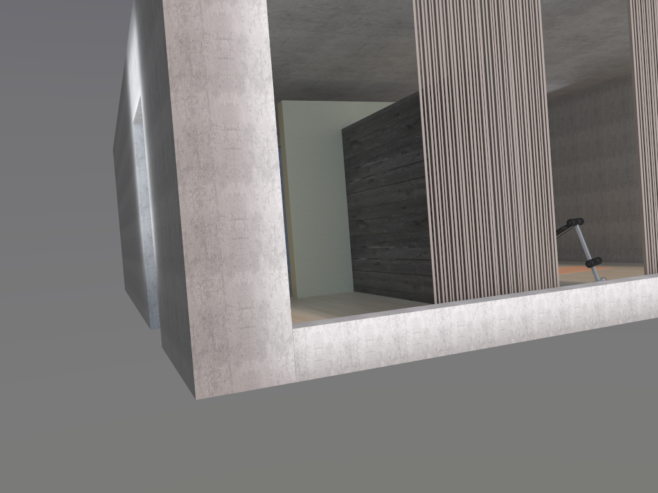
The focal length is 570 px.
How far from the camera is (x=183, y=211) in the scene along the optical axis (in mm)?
3064

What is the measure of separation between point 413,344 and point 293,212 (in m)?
3.92

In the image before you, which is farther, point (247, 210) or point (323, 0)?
point (323, 0)

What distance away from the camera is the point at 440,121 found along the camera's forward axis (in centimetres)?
393

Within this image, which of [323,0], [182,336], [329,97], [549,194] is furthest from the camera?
[329,97]

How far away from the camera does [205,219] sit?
3106 millimetres

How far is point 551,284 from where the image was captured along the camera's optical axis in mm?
4281

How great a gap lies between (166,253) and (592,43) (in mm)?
5587

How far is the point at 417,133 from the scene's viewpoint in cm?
577

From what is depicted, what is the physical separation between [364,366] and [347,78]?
4.85 meters

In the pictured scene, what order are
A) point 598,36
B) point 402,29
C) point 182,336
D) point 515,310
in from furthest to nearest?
point 598,36 → point 402,29 → point 515,310 → point 182,336

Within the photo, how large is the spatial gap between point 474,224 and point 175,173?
2.13 meters

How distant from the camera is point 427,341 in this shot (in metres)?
3.63

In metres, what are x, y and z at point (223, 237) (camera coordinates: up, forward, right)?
(0.05, 3.14, -0.58)

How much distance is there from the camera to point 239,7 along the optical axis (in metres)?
3.18

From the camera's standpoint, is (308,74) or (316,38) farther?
(308,74)

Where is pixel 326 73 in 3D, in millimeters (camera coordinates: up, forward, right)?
(2140, 7041, -36)

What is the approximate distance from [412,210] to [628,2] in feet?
8.59

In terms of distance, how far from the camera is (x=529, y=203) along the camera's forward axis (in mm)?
4222

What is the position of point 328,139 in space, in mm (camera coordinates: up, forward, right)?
(1394, 7425, -13)

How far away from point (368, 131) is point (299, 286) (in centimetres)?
212

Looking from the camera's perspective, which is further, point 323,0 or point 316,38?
point 316,38

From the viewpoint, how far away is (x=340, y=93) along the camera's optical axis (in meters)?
8.11
